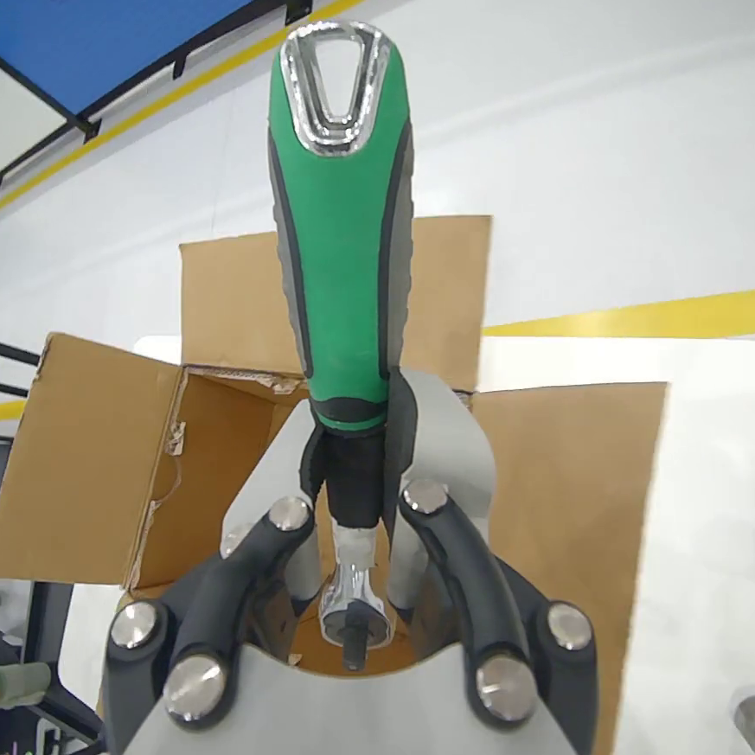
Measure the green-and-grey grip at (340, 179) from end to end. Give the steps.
Actual size ≈ 8.5 cm
Edge pixels: (340, 21), (340, 431)
Size in pixels = 431 - 21 = 410 px
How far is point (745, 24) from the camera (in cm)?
94.5
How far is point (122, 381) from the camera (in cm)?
40.4
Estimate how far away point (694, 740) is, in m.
0.305
